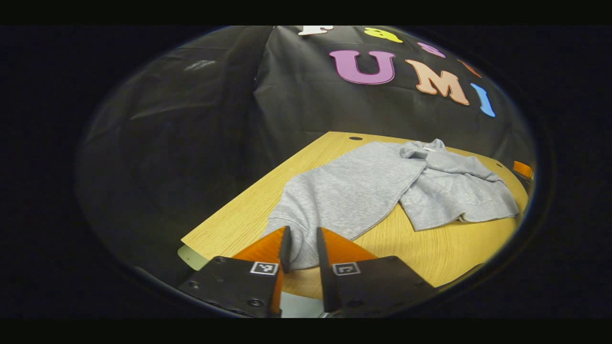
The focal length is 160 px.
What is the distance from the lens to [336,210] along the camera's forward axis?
18.9 centimetres

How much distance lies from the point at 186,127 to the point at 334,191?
53.9 centimetres

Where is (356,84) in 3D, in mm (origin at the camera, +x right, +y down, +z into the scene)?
(241, -490, 571)

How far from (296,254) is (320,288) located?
46 millimetres

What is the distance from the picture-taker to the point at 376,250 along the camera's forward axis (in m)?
0.138

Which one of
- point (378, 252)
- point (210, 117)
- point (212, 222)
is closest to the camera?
point (378, 252)

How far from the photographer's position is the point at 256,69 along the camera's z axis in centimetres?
58.3

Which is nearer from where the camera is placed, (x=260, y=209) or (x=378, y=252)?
(x=378, y=252)

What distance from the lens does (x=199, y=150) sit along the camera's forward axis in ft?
1.566

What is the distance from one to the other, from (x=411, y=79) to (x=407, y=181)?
663 millimetres

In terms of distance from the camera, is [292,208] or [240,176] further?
[240,176]

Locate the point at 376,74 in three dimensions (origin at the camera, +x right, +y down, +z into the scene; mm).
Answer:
(320, -523, 496)

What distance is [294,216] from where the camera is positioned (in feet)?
0.561

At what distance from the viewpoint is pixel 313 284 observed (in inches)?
4.19

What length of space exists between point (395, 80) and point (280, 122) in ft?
2.136

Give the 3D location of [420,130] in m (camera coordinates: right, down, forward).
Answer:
(0.555, -0.248, 0.557)

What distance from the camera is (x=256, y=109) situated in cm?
72.6

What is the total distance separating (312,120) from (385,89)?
0.421 metres

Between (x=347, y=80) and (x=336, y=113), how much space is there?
20.8cm

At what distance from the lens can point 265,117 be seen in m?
0.756

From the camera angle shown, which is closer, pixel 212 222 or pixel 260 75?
pixel 212 222

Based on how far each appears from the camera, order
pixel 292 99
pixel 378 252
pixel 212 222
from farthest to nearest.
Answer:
1. pixel 292 99
2. pixel 212 222
3. pixel 378 252

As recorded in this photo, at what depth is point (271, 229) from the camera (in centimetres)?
15.8
